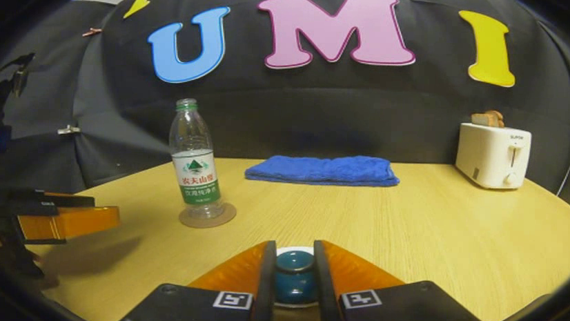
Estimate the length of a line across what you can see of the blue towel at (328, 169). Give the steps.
Actual size ≈ 34.3 cm
Edges: (248, 168), (392, 171)
Size in the image = √((392 − 248)² + (171 − 168)²) = 144 px
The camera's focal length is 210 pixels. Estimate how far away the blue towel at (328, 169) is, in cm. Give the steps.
Distance = focal length × actual size ÷ size in the image = 210 × 34.3 ÷ 144 = 50.0 cm
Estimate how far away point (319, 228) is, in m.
0.279
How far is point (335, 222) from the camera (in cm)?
29.0
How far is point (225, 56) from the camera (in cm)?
48.3
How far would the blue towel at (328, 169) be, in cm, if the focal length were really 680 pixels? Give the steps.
Distance = focal length × actual size ÷ size in the image = 680 × 34.3 ÷ 144 = 162.0 cm
